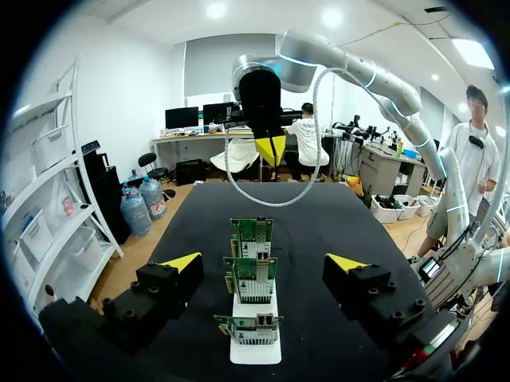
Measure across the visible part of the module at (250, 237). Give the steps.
Actual span ~ 6.4 cm
Edges: (232, 238), (271, 237)
Span in pixels = sqrt((271 - 232)**2 + (238 - 237)**2) = 39 px
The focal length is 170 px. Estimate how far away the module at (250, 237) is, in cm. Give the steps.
Depth = focal length * actual span / span in pixels = 170 * 6.4 / 39 = 27.9 cm
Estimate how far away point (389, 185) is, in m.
1.670
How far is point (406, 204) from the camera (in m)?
1.666
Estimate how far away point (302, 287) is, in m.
0.296
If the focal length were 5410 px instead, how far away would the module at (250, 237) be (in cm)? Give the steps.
Depth = focal length * actual span / span in pixels = 5410 * 6.4 / 39 = 887.8 cm
